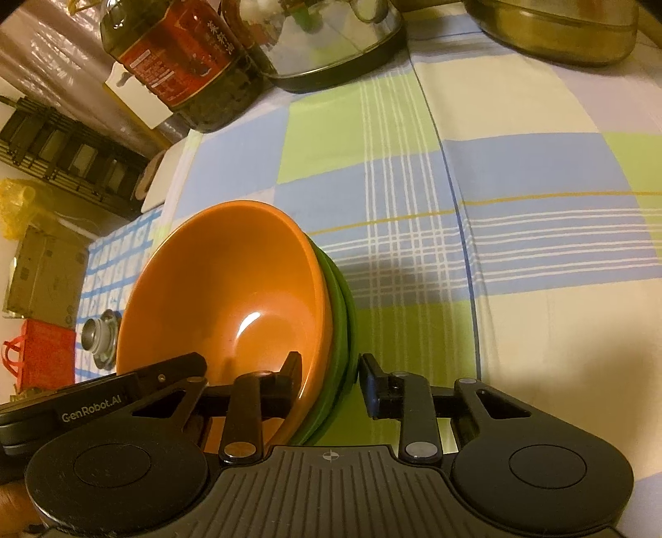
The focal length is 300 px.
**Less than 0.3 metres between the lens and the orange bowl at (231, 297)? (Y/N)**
Y.

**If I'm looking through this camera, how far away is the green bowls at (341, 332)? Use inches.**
It's roughly 4.8 inches from the lens.

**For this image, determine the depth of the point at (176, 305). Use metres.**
It's 0.182 metres away.

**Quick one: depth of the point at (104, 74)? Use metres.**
I'd say 1.053 metres.

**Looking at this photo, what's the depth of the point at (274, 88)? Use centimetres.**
It's 41.3 centimetres away.

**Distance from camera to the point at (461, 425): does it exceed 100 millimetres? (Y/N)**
N.

